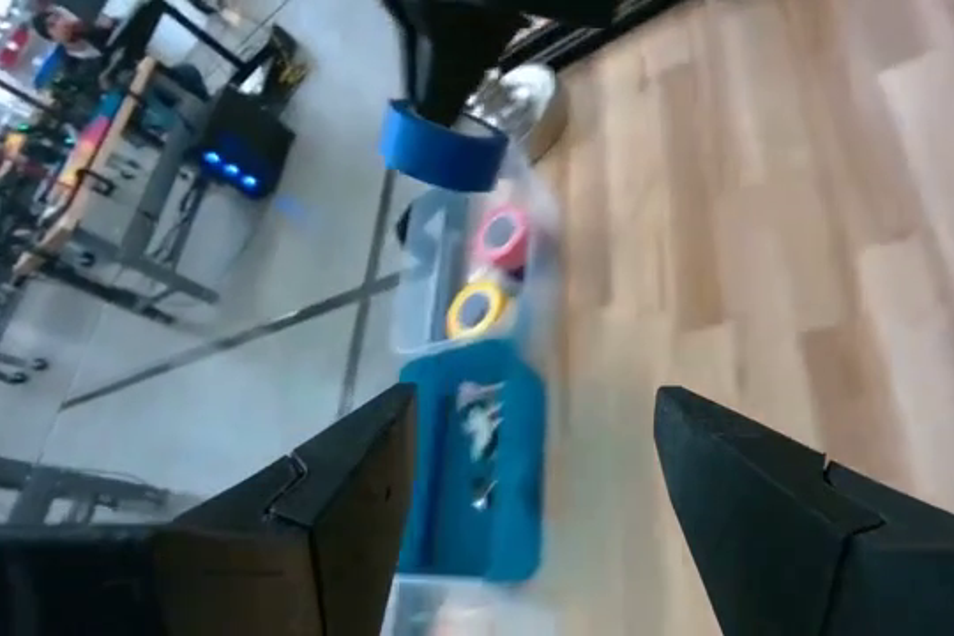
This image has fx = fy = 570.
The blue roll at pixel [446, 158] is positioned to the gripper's left.
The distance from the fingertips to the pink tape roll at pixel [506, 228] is 446 millimetres.
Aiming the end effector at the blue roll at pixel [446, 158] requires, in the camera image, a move up.
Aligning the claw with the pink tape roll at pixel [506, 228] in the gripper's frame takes 5 millimetres to the right and 46 millimetres down.
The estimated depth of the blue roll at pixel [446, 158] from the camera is 267 millimetres.
